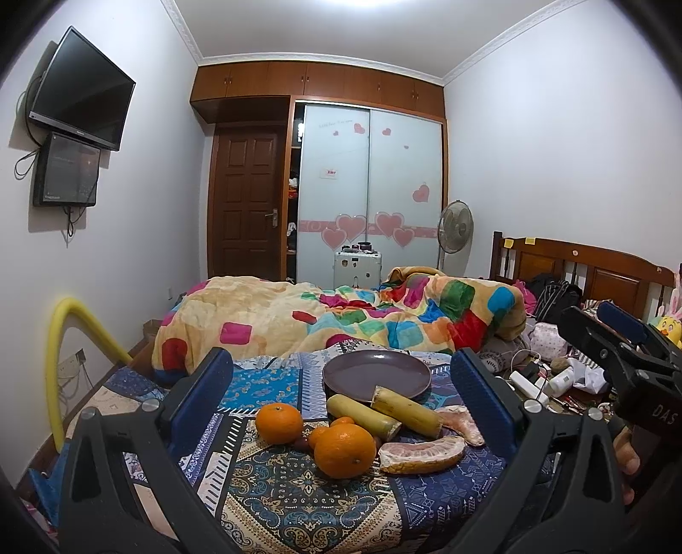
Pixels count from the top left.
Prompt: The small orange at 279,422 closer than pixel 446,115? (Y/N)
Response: Y.

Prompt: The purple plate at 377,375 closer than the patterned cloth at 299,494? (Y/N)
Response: N.

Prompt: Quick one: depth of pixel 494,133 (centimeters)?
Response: Roughly 156.7 centimeters.

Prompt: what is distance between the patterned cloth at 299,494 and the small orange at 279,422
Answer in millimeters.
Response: Roughly 98 millimeters.

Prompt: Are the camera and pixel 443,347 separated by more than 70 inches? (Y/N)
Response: N.

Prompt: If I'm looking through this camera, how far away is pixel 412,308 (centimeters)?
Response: Roughly 106.8 centimeters.

